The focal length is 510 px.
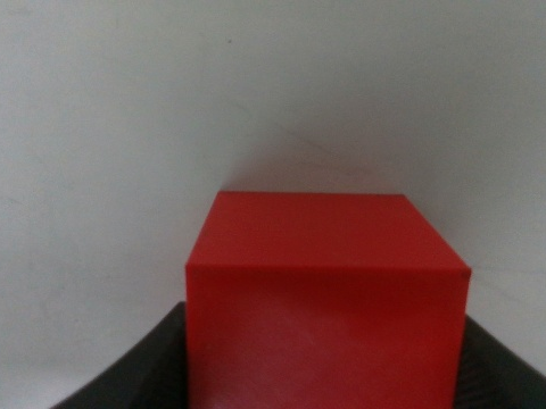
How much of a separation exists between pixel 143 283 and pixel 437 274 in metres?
0.088

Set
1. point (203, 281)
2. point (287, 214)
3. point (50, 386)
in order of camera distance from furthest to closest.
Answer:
point (50, 386)
point (287, 214)
point (203, 281)

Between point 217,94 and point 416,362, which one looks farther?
point 217,94

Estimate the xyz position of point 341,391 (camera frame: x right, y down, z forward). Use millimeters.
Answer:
(14, 37, 102)

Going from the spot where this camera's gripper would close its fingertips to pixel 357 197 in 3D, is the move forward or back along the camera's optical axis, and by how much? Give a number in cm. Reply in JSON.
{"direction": "forward", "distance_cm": 2.0}

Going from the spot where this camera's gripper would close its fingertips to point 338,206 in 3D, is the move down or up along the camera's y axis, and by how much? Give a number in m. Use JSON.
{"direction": "up", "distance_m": 0.031}

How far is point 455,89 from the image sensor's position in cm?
13.4

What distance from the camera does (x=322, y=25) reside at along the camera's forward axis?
12.9cm

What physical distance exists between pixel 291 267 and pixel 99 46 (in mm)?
78

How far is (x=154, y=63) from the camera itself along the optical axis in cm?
13.1

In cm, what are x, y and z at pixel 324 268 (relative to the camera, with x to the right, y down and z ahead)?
(1.0, 1.2, 9.6)

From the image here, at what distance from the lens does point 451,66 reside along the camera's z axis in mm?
132

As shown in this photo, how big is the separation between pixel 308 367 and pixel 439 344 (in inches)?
1.01

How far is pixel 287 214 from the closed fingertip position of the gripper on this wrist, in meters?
0.030

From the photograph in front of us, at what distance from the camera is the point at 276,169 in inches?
5.52

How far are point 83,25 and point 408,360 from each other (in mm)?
108

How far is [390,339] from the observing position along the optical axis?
0.324ft

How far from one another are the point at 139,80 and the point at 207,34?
0.069 feet

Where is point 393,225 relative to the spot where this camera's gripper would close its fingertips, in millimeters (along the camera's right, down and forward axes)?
(19, -26, 2)

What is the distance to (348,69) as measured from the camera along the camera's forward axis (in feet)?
0.433

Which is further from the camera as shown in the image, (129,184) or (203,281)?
(129,184)

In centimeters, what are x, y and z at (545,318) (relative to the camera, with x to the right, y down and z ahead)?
(8.2, 3.4, 15.4)

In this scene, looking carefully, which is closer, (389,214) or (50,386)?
(389,214)

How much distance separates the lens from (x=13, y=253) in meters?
0.149

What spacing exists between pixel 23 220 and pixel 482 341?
0.121 meters

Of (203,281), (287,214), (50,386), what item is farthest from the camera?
(50,386)

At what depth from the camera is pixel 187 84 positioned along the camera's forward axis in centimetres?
13.3
